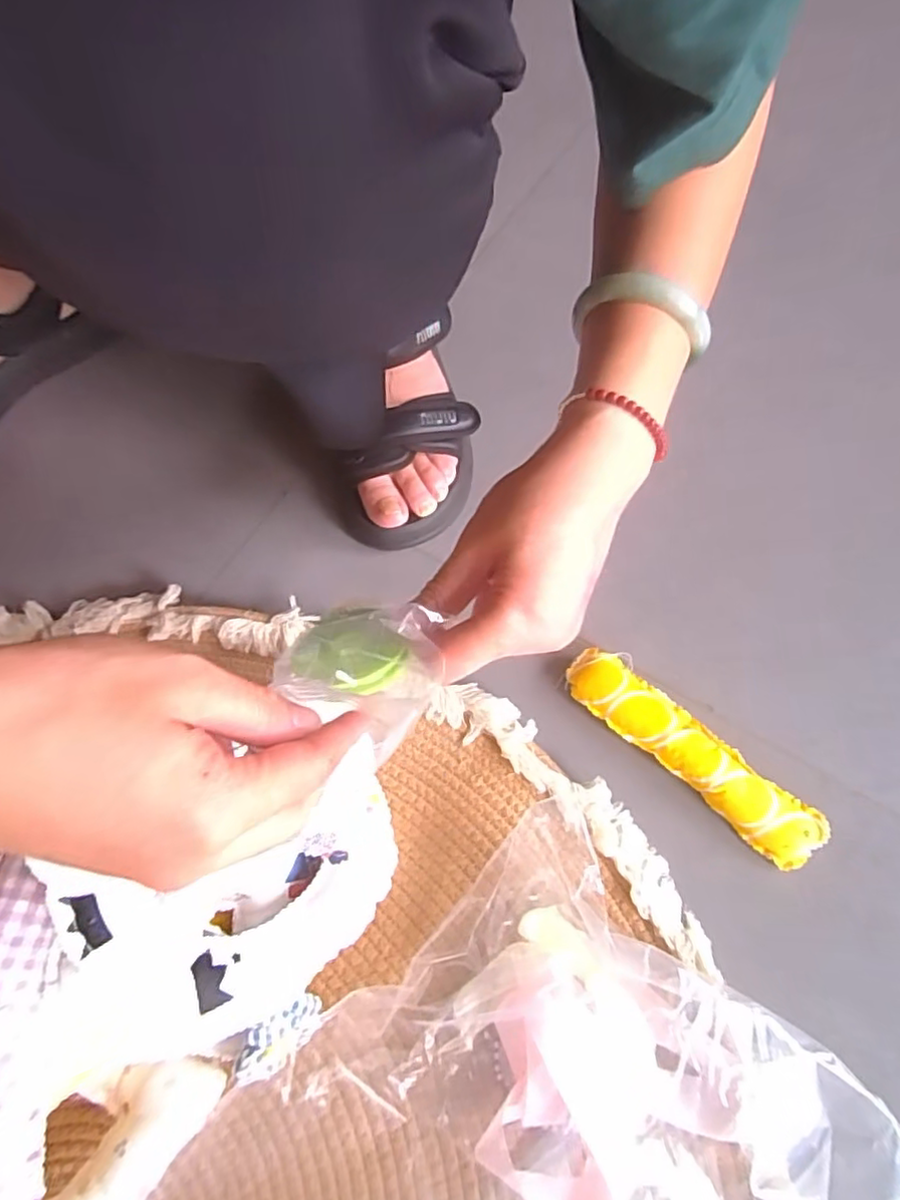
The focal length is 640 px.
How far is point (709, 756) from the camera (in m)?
0.432
